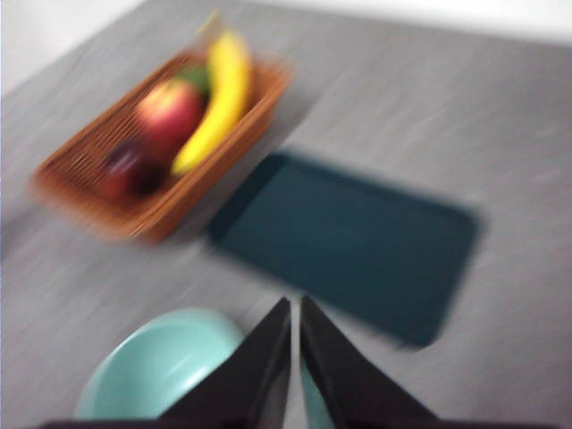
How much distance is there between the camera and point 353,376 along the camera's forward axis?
7.8cm

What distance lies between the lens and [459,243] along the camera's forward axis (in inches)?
15.84

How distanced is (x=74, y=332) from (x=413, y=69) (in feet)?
1.83

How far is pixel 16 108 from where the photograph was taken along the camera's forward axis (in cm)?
68.0

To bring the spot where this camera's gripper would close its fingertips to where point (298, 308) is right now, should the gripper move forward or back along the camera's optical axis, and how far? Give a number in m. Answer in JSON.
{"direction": "forward", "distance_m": 0.260}

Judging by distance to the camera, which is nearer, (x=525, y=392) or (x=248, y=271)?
(x=525, y=392)

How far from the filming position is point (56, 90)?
2.298 ft

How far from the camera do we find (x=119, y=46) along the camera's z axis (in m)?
0.77

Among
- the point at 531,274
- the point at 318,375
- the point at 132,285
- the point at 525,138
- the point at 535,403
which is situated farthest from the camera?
the point at 525,138

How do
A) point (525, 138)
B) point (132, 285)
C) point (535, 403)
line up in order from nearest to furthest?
point (535, 403), point (132, 285), point (525, 138)

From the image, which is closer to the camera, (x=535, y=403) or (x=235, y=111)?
(x=535, y=403)

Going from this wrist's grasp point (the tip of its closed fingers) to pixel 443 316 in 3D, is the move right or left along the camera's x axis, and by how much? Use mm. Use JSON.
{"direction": "right", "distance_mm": 132}

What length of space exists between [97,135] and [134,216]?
0.12 metres

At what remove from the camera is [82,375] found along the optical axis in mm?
370

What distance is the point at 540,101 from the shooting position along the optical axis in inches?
20.65

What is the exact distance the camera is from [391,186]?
0.46m

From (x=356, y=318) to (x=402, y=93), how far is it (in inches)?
13.84

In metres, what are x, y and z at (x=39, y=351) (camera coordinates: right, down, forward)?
(-0.245, 0.134, 0.390)

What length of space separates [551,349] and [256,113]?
1.240 ft

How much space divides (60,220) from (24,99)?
332mm

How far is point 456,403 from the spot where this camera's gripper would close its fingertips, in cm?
25.9

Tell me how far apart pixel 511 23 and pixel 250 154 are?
443 millimetres

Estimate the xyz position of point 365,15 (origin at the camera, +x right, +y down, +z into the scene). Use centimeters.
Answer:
(12.8, -35.2, 72.0)

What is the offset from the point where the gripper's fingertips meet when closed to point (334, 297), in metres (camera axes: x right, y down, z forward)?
(0.039, 0.050, 0.260)

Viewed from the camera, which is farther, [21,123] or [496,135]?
[21,123]

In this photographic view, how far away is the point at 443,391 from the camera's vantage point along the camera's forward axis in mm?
322

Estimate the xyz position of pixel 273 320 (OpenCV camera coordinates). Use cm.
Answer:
(-0.5, 2.8, 10.4)
